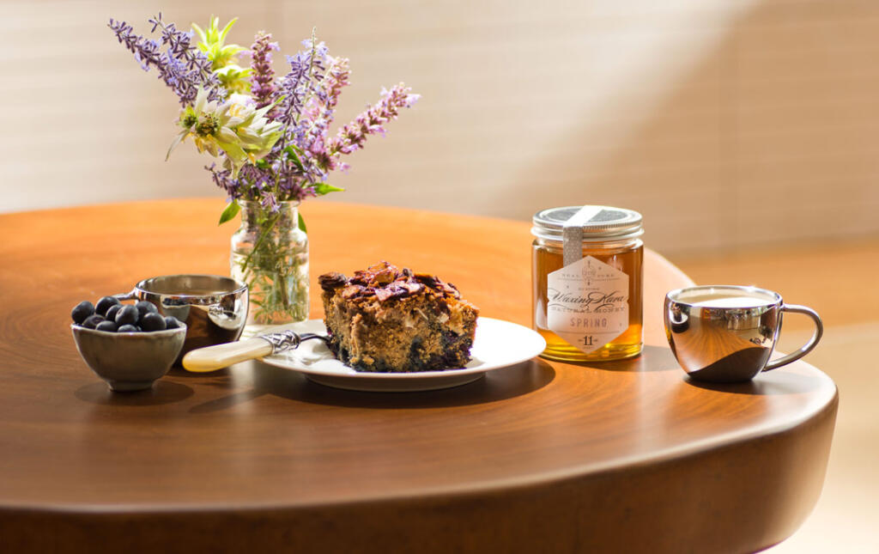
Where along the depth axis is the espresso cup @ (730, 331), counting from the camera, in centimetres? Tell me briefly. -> The estimated depth of the espresso cup @ (730, 331) from the camera is 96.4 centimetres.
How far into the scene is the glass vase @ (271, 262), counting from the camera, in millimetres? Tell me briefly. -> The glass vase @ (271, 262) lies at roughly 1077 millimetres from the camera.
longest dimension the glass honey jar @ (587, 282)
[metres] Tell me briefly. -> The maximum extent of the glass honey jar @ (587, 282) is roughly 0.097 metres.
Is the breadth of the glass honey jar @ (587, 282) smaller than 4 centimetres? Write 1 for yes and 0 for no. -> 0
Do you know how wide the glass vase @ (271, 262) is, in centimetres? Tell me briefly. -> To fit around the glass vase @ (271, 262), the fingers should spread 5.1 centimetres.
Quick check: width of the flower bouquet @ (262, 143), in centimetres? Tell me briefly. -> The real-world width of the flower bouquet @ (262, 143) is close to 20.3 centimetres.
